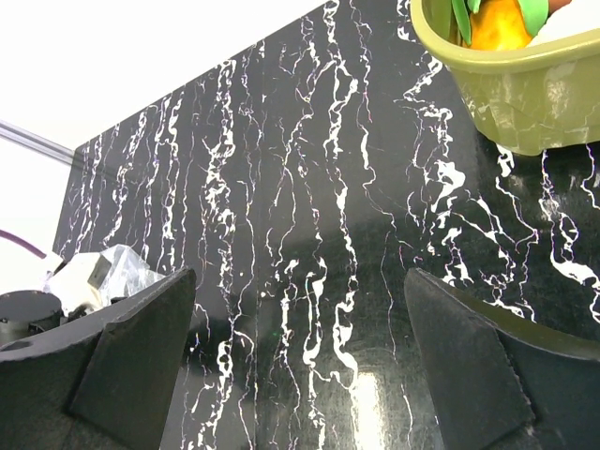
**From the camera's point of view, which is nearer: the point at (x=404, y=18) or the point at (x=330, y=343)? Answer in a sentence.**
I'd say the point at (x=330, y=343).

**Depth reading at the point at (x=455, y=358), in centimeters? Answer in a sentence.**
The camera is 10.2 cm from the point at (x=455, y=358).

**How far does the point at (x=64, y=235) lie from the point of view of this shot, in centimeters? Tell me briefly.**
About 80.5 cm from the camera.

